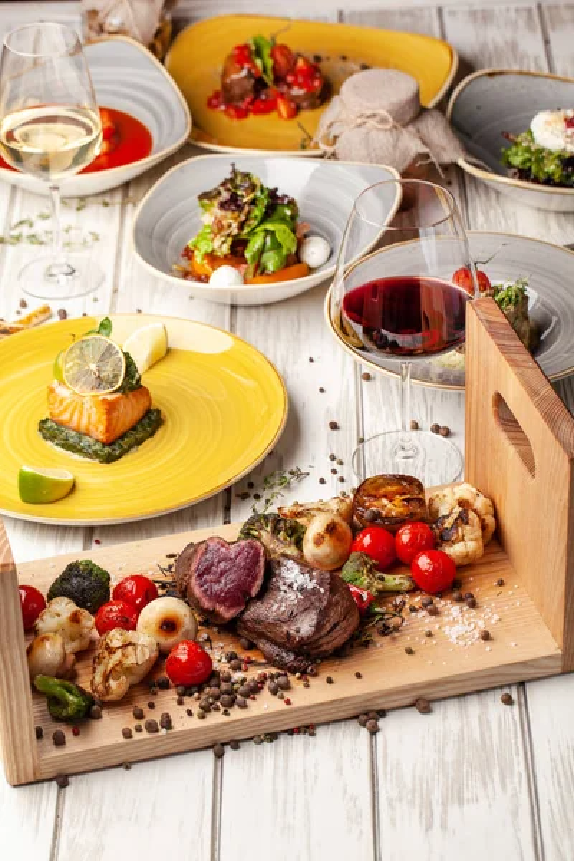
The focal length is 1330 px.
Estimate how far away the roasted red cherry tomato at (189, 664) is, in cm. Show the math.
Edge pixels: (189, 640), (189, 688)
Actual size ≈ 7.2 cm
Size in pixels = 688 − 640 = 48 px
Distance = focal length × actual size / size in pixels = 1330 × 7.2 / 48 = 199.5 cm
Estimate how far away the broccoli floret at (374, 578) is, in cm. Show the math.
Edge pixels: (347, 559), (412, 590)
Actual size ≈ 11.6 cm
Size in pixels = √((412 − 347)² + (590 − 559)²) = 72 px
Distance = focal length × actual size / size in pixels = 1330 × 11.6 / 72 = 214.3 cm
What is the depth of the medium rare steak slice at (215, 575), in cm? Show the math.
Edge pixels: (174, 575), (265, 575)
Actual size ≈ 13.9 cm
Size in pixels = 265 − 174 = 91 px
Distance = focal length × actual size / size in pixels = 1330 × 13.9 / 91 = 203.2 cm
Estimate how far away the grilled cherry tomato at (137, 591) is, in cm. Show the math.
Edge pixels: (117, 582), (154, 599)
Actual size ≈ 6.4 cm
Size in pixels = √((154 − 117)² + (599 − 582)²) = 41 px
Distance = focal length × actual size / size in pixels = 1330 × 6.4 / 41 = 207.6 cm
